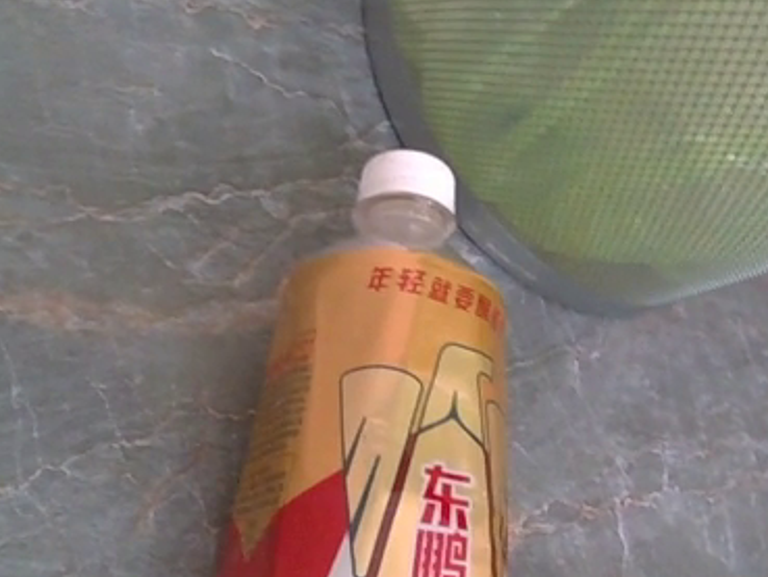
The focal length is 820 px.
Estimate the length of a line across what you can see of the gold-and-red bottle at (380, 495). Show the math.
Actual size ≈ 6.8 cm
Edges: (237, 494), (503, 497)
Size in the image = √((503 - 237)² + (497 - 494)²) = 266 px
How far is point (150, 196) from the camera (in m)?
0.244
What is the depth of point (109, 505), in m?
0.212
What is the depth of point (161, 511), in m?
0.220
